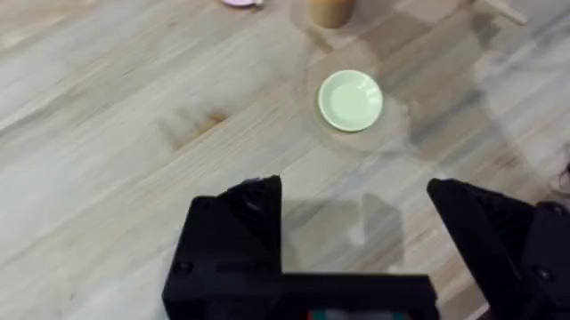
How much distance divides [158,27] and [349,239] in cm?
36.0

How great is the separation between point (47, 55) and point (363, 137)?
0.408 metres

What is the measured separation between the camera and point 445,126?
1.348 ft

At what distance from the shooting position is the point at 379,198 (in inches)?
15.36

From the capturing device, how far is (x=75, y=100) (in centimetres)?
39.6

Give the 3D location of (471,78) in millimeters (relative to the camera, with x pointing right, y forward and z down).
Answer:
(248, 425, -111)

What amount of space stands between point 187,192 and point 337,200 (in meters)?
0.178

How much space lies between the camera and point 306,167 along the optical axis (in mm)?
393

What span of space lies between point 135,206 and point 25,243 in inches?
4.93

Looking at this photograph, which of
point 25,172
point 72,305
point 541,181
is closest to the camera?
point 72,305

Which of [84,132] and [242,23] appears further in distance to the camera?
[242,23]

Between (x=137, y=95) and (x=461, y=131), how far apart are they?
409 mm

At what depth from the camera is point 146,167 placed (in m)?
0.385

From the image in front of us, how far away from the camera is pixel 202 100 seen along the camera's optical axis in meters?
0.403

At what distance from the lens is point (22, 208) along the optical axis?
370 mm

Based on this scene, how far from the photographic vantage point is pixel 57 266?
36.0 cm

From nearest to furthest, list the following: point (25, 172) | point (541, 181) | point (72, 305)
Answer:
point (72, 305) < point (25, 172) < point (541, 181)

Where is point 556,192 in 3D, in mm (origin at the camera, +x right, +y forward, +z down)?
(339, 402, 36)

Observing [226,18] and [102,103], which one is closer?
[102,103]

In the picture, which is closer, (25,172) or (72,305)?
(72,305)

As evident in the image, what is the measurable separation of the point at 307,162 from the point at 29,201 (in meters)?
0.325

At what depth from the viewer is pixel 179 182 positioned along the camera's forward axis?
383mm

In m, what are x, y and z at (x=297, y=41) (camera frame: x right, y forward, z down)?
(0.020, 0.424, -0.160)
